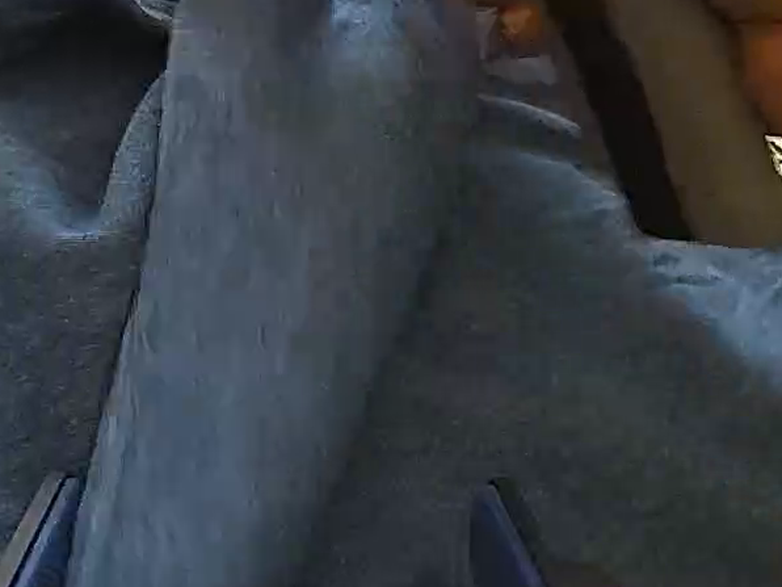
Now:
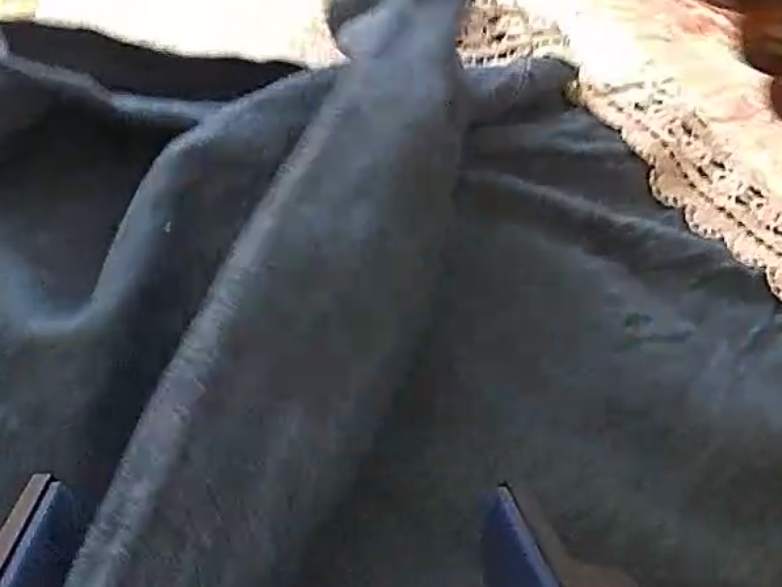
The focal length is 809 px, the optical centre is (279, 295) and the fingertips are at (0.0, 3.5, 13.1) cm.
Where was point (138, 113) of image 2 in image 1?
[163, 19]
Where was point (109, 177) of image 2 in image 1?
[131, 70]
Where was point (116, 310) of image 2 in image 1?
[139, 219]
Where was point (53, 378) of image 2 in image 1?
[75, 288]
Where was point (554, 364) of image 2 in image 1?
[574, 300]
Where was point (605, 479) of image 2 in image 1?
[638, 413]
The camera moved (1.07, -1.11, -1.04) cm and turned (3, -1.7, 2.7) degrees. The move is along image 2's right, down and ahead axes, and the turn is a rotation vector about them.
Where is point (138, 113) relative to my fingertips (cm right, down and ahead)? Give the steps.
In image 1: (163, 19)
Lens distortion: too large to triangulate
Depth by eye ≈ 19.1 cm
Right of the camera = (x - centre x) × depth / focal length = (138 - 279) × 19.1 / 809 = -3.3 cm
Down from the camera = (y - centre y) × depth / focal length = (113 - 295) × 19.1 / 809 = -4.3 cm
Offset = (right, down, depth) - fingertips = (-3.3, -4.3, 19.1) - (0.0, 3.5, 13.1) = (-3.3, -7.8, 6.0) cm
If I closed now, would that point be between the fingertips? no
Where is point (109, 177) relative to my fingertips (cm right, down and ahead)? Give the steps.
In image 1: (131, 70)
Lens distortion: too large to triangulate
Depth by eye ≈ 18.5 cm
Right of the camera = (x - centre x) × depth / focal length = (109 - 279) × 18.5 / 809 = -3.9 cm
Down from the camera = (y - centre y) × depth / focal length = (177 - 295) × 18.5 / 809 = -2.7 cm
Offset = (right, down, depth) - fingertips = (-3.9, -2.7, 18.5) - (0.0, 3.5, 13.1) = (-3.9, -6.2, 5.4) cm
If I closed now, would that point be between the fingertips? no
